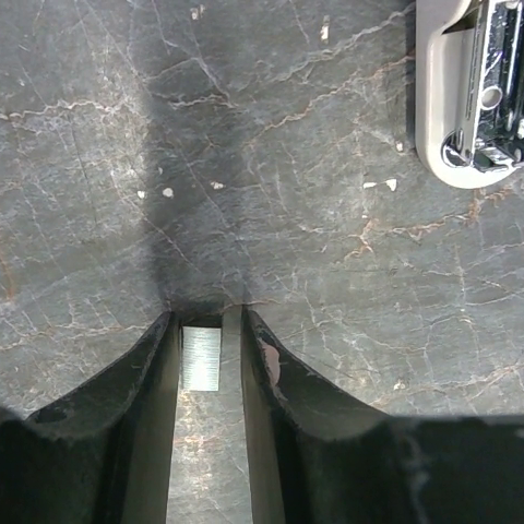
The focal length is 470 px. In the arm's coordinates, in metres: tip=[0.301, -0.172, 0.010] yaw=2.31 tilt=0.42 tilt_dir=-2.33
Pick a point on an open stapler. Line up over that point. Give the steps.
Open stapler: at (486, 87)
Going straight down, the gripper lands at: (207, 322)
Offset right in the image ≈ 0.060 m
Offset up in the image ≈ 0.072 m
Image right, in the arm's axes = (cos(yaw), sin(yaw)) = (cos(2.31), sin(2.31)) = (-0.674, 0.739)
Image up, in the arm's axes = (-sin(yaw), cos(yaw)) = (-0.739, -0.674)
Move = offset right × image right + offset up × image up = 0.060 × (-0.674, 0.739) + 0.072 × (-0.739, -0.674) = (-0.094, -0.004) m
Goal = tip + move = (0.301, -0.172) + (-0.094, -0.004) = (0.207, -0.176) m
Distance to move = √((-0.094)² + (-0.004)²) = 0.094 m
Already lined up (within 0.02 m)? 0.094 ≥ 0.02, so no
